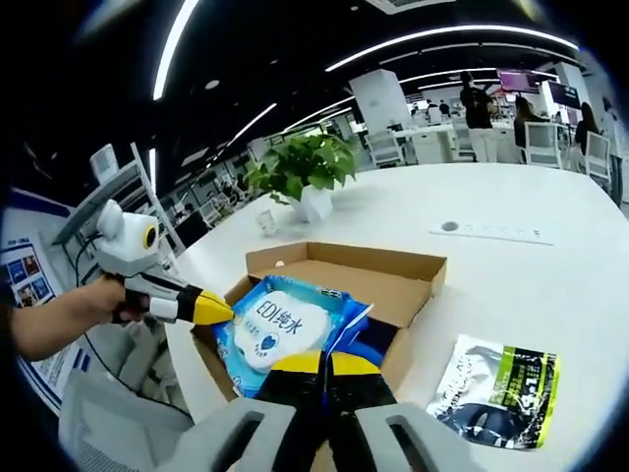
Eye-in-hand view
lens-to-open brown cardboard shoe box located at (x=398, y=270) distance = 322mm
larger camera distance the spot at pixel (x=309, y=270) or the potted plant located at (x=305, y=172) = the potted plant located at (x=305, y=172)
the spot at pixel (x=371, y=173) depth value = 1023mm
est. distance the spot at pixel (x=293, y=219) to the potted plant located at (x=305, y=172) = 270mm
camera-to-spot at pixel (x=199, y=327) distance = 287mm
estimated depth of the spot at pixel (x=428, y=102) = 4239mm
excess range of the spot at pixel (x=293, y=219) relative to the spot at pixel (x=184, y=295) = 649mm
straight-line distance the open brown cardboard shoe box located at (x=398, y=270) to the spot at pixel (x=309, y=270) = 157mm
